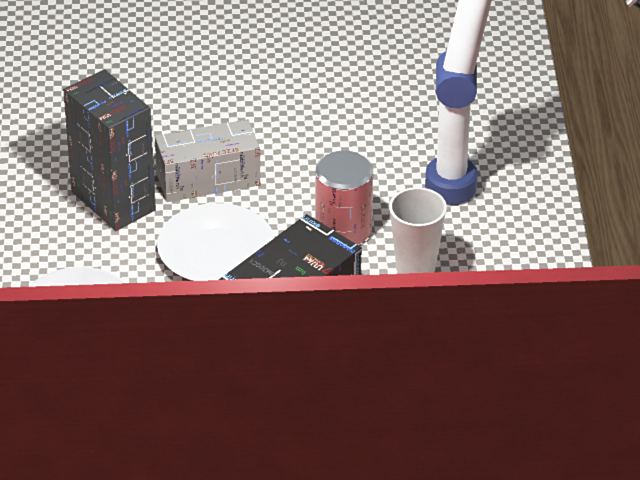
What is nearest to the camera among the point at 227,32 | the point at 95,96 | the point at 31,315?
the point at 31,315

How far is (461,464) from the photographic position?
284.8 centimetres

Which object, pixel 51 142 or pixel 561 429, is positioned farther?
pixel 51 142

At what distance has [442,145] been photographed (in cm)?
341.0

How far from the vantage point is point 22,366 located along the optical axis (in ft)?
8.89

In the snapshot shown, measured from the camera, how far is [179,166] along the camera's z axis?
342.1 centimetres

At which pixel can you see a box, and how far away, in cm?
(110, 149), 332.0 cm

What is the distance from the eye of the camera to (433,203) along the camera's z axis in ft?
10.91

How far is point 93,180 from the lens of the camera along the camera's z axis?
3401mm

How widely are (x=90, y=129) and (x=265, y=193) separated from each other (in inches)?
10.56

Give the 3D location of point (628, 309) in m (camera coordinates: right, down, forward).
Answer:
(0.317, 0.071, 2.700)

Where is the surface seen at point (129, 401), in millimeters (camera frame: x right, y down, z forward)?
(-199, 169, 2753)

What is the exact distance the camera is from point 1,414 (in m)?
2.75

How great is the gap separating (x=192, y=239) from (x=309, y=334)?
0.72 m

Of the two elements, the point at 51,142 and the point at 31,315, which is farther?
the point at 51,142

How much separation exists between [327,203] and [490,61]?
17.73 inches

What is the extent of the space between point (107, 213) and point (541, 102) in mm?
633

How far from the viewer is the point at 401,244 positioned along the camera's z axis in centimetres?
330.8
